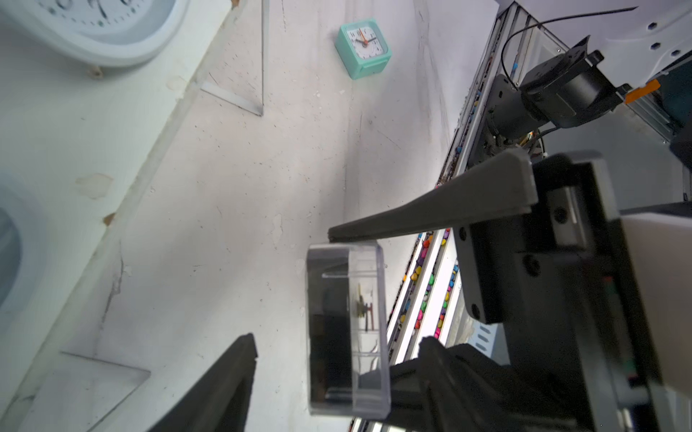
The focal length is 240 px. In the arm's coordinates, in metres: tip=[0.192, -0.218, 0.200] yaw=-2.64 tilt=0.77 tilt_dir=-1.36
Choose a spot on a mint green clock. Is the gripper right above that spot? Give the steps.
Mint green clock: at (363, 50)
Going straight down, the gripper lands at: (341, 350)
Error right in the image ≈ 0.077 m
Error up in the image ≈ 0.321 m
Image right, in the arm's axes = (cos(yaw), sin(yaw)) = (cos(-2.64), sin(-2.64)) = (-0.877, -0.481)
Image up, in the arm's axes = (-sin(yaw), cos(yaw)) = (0.481, -0.877)
Move = error right · image right + error up · image up = 0.077 · (-0.877, -0.481) + 0.321 · (0.481, -0.877) = (0.087, -0.319) m
New position = tip + move = (0.192, -0.218) + (0.087, -0.319) = (0.279, -0.537) m
Length of the move = √(0.087² + (-0.319)²) = 0.331 m
Lined up (within 0.02 m)? 0.331 ≥ 0.02, so no
